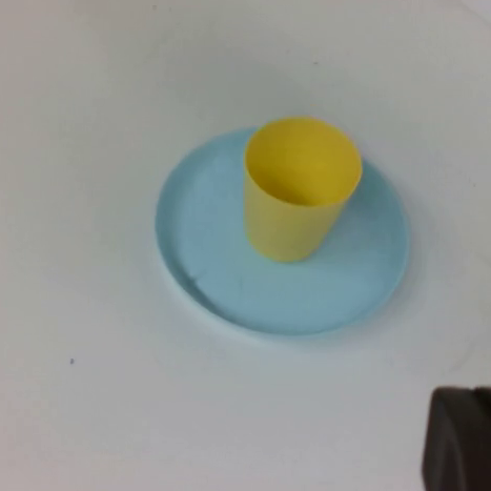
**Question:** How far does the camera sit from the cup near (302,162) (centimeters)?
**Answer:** Estimated at 43.8 centimeters.

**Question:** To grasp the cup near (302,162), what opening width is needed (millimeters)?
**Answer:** Just about 68 millimeters.

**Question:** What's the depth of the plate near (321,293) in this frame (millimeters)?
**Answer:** The depth is 441 millimeters.

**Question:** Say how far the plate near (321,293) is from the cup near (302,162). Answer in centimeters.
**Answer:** approx 9.2 centimeters

